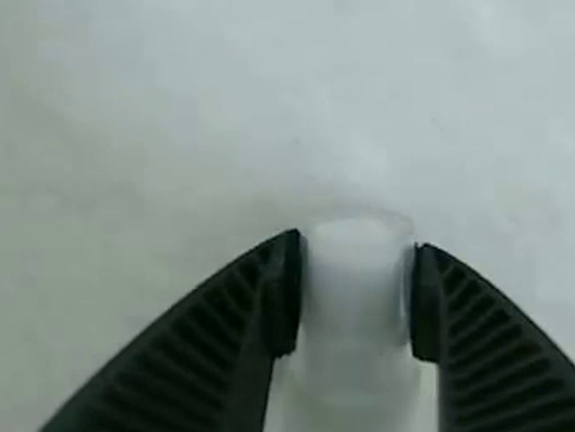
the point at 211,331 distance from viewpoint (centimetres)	11
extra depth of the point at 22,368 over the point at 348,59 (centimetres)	4
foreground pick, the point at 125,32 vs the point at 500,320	point at 500,320
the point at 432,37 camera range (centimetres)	12
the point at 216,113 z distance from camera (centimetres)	14
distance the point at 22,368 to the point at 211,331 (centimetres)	7
